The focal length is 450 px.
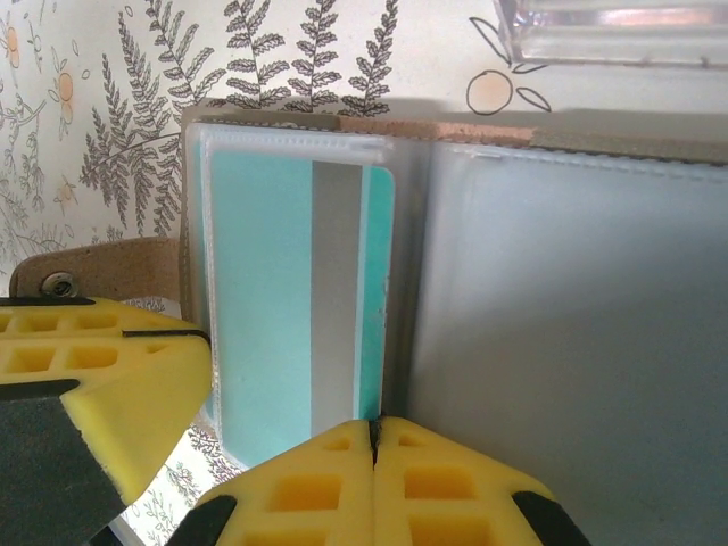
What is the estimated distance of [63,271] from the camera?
0.129 meters

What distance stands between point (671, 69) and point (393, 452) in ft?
0.239

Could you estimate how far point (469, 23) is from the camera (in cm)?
7.9

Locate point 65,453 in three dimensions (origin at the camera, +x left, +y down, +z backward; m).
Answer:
(0.065, 0.039, -0.094)

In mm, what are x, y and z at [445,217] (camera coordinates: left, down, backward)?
(-14, -10, -81)

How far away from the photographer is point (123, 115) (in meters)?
0.155

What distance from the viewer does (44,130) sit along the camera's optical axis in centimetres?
19.8

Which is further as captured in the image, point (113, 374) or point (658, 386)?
point (113, 374)

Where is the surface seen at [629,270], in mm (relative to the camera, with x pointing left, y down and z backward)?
(-39, 0, -65)

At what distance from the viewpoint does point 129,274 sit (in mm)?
141

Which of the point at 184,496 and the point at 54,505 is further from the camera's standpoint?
the point at 184,496

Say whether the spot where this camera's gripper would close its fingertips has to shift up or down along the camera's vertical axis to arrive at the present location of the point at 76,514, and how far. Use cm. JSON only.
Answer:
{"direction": "down", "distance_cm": 1.9}

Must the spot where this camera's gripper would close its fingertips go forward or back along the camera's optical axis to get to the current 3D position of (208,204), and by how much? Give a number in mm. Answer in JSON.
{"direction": "forward", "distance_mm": 21}

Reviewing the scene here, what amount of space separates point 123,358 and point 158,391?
0.012m

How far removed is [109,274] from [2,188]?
6.62 inches

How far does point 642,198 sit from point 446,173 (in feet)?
0.103

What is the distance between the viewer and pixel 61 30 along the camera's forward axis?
17.3cm

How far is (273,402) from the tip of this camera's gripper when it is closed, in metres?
0.030

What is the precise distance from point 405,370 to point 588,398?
36 mm

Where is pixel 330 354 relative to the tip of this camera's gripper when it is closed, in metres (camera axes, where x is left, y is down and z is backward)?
(0.009, -0.018, -0.001)

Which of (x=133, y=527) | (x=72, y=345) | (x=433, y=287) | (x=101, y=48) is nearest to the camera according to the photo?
(x=433, y=287)

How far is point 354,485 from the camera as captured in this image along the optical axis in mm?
67

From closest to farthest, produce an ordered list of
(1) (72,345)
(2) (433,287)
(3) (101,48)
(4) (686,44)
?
(4) (686,44)
(2) (433,287)
(1) (72,345)
(3) (101,48)

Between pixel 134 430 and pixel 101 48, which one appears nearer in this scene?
pixel 134 430

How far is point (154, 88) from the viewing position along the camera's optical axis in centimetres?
14.2

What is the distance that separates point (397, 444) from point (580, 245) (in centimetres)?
4.6

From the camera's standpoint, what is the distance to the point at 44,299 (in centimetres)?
12.6
